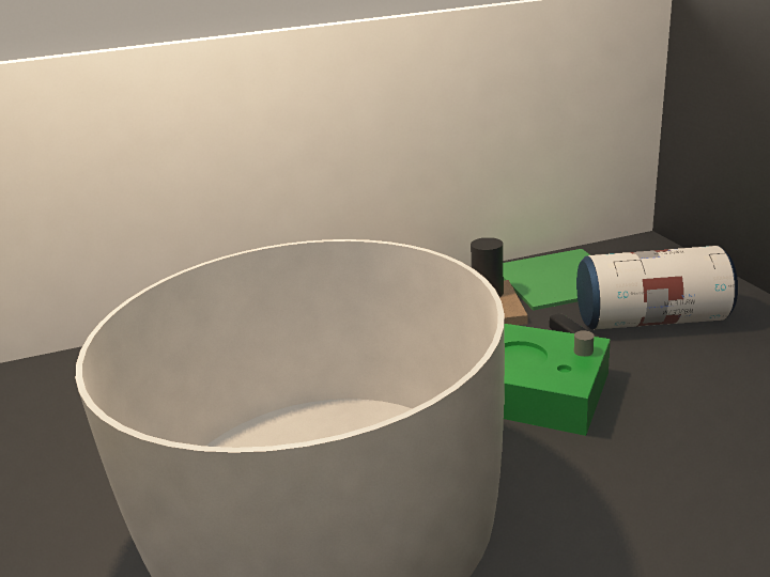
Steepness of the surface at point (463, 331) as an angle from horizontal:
89°
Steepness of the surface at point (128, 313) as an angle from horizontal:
90°
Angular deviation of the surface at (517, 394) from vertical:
0°
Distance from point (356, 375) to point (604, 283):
9 inches
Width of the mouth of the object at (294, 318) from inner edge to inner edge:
9 inches
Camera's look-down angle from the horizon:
26°
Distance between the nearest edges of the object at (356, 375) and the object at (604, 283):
7 inches
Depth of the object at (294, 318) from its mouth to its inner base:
5 inches
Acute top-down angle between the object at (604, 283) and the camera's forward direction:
88°
